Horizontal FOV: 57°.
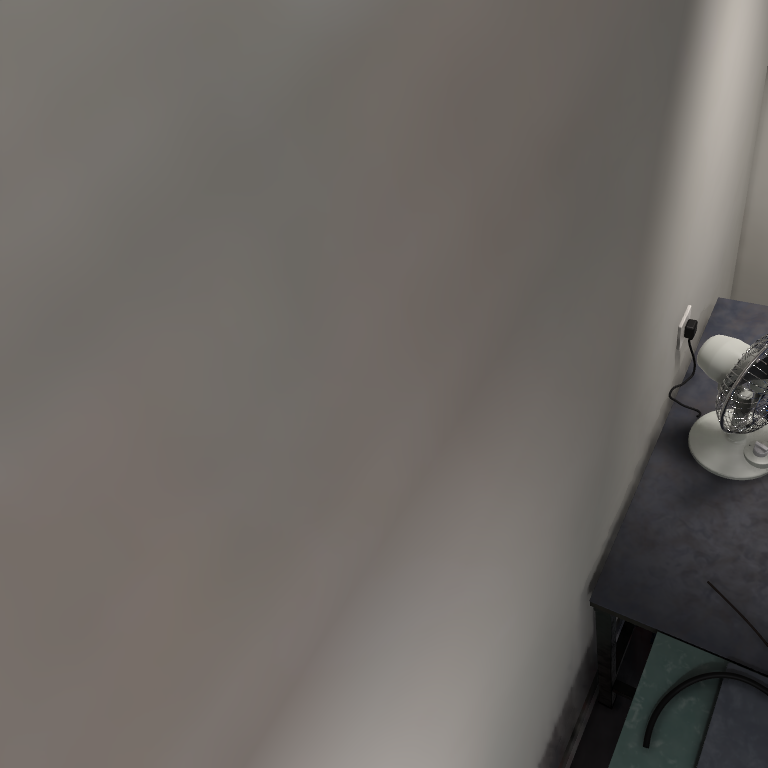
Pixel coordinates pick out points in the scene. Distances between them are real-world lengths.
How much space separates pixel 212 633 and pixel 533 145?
0.564 meters

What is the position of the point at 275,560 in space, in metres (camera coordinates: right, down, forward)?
(-0.083, 0.134, 0.532)

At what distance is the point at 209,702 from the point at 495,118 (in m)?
0.548

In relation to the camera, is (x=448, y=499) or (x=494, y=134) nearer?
(x=494, y=134)

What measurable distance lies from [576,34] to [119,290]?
62.1 cm

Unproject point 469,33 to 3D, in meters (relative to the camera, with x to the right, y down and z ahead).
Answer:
(0.070, -0.287, 0.573)

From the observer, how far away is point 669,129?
3.883 ft

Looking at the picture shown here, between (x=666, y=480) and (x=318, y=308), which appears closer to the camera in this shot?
(x=318, y=308)

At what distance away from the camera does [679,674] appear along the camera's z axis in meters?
1.418

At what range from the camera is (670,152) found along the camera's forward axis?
4.033ft

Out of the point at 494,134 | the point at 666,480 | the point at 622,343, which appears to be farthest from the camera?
the point at 666,480

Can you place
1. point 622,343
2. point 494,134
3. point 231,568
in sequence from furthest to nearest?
point 622,343 > point 494,134 > point 231,568

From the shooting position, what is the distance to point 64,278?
12.94 inches

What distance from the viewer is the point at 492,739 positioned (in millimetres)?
1231

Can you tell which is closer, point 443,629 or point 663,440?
point 443,629

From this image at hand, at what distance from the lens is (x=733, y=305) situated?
2.024 meters

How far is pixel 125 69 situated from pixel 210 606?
0.337 metres

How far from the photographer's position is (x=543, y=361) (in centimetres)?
94.1

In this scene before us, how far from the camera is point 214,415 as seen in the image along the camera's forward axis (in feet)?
1.432

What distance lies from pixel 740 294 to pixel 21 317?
8.385 ft

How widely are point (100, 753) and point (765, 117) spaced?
7.232 feet

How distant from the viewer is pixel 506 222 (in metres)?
0.728

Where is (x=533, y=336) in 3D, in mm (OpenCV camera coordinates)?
(189, -60, 883)
